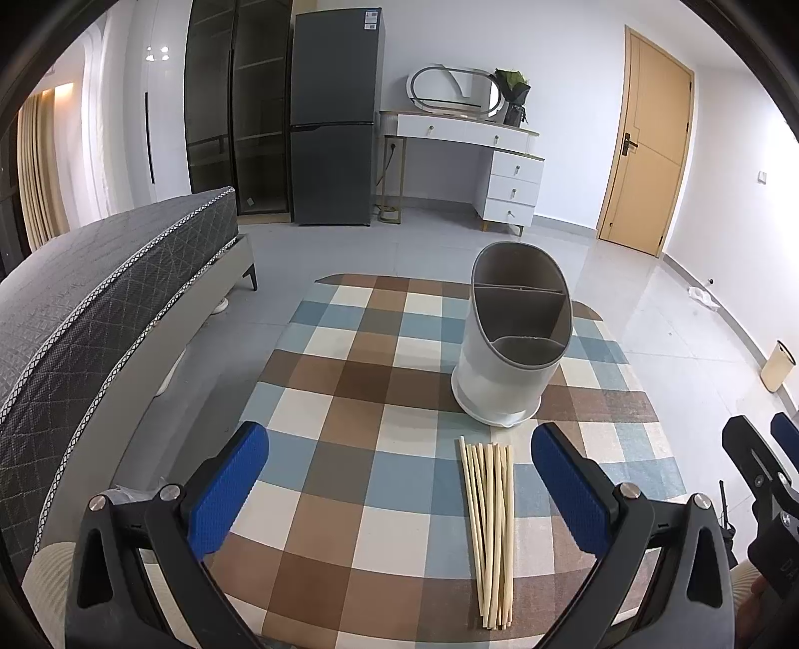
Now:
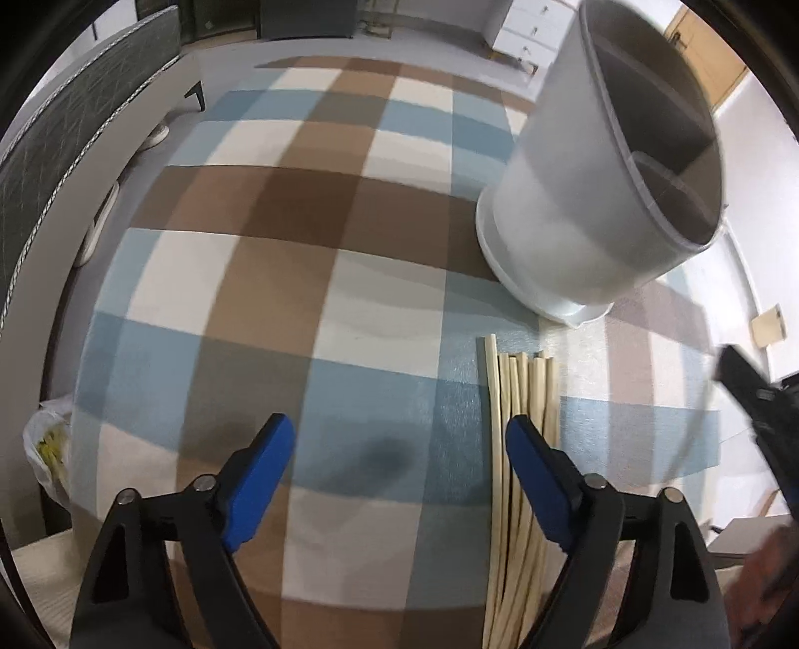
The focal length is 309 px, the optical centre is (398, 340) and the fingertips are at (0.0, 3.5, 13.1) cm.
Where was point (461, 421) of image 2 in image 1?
[449, 477]
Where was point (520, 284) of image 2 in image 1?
[473, 409]
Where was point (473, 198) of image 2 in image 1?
[450, 372]
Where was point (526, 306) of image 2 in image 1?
[482, 422]
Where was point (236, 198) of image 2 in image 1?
[326, 376]
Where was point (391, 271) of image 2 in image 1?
[410, 413]
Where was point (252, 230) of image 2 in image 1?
[339, 394]
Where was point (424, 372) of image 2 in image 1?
[428, 455]
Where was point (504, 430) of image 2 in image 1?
[471, 480]
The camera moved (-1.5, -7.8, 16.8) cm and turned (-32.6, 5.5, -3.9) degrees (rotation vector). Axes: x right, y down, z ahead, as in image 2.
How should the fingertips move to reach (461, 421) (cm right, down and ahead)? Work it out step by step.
In image 1: (449, 477)
Lens distortion: too large to triangulate
Depth by eye ~ 15.0 cm
Right of the camera ~ 3.2 cm
Down from the camera ~ 4.1 cm
From the fingertips = (right, down, depth) - fingertips = (3.2, 4.1, 15.0) - (0.0, 3.5, 13.1) = (3.2, 0.6, 1.9) cm
If I closed now, would that point be between the fingertips? no
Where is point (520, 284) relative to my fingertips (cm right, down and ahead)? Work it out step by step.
In image 1: (473, 409)
Lens distortion: small
Corrected for the turn = (473, 409) rotated by (32.6, -5.5, 3.9) degrees = (445, 232)
Disparity in x = 445 - 520 = -75 px
Pixels from centre = 445 - 398 = 47 px
Depth = (focal length * move right - pixels from centre * move ahead) / disparity = (309 * (-1.5) - 47 * 16.8) / (-75) = (-463.5 - 789.6) / (-75) = -1253.1 / (-75) = 16.7 cm
Right of the camera ~ 7.1 cm
Down from the camera ~ -3.3 cm
From the fingertips = (right, down, depth) - fingertips = (7.1, -3.3, 16.7) - (0.0, 3.5, 13.1) = (7.1, -6.8, 3.6) cm
If I closed now, would that point be between the fingertips? no
